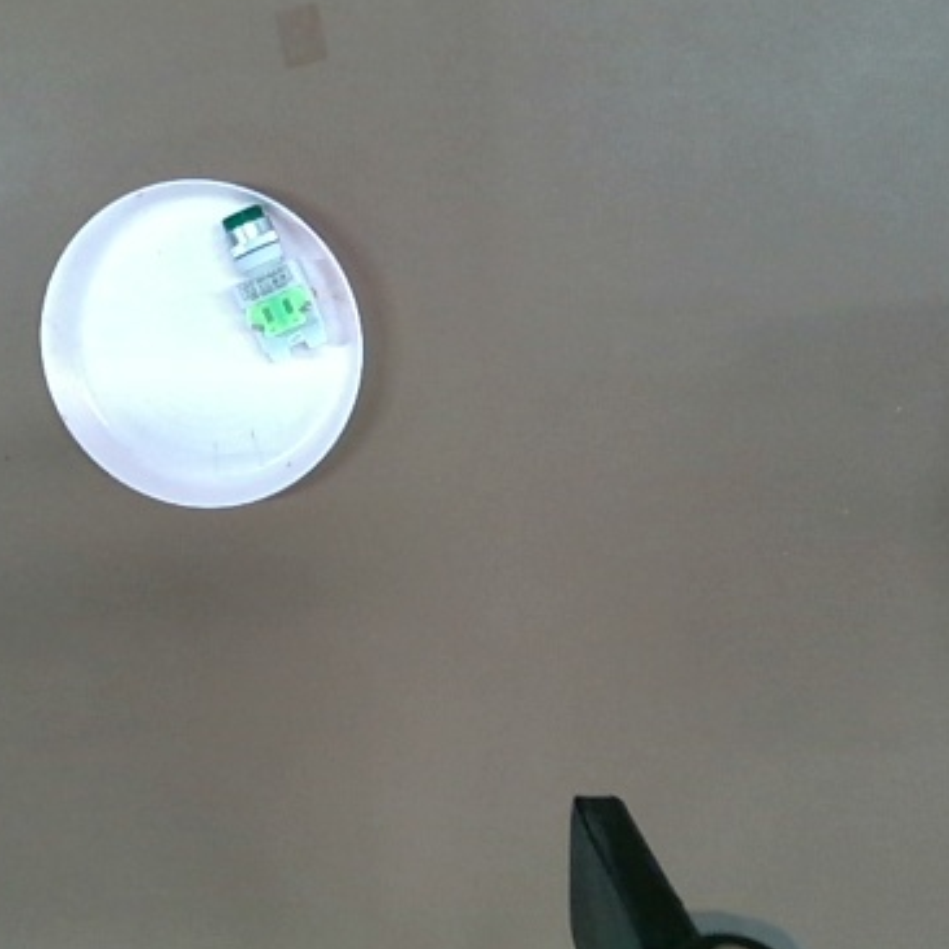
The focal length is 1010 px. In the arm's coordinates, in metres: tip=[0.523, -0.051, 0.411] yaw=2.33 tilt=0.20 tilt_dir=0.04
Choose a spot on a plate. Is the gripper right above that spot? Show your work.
Plate: at (167, 390)
Where the gripper would land: (423, 377)
Error right in the image ~ -0.149 m
Error up in the image ~ -0.007 m
Image right, in the arm's axes = (cos(yaw), sin(yaw)) = (cos(2.33), sin(2.33)) = (-0.688, 0.725)
Image up, in the arm's axes = (-sin(yaw), cos(yaw)) = (-0.725, -0.688)
Move = error right * image right + error up * image up = -0.149 * (-0.688, 0.725) + (-0.007) * (-0.725, -0.688) = (0.108, -0.103) m
Target = tip + move = (0.523, -0.051) + (0.108, -0.103) = (0.631, -0.154) m
Length of the move = sqrt(0.108**2 + (-0.103)**2) = 0.149 m
Lined up (within 0.02 m)? 0.149 >= 0.02, so no
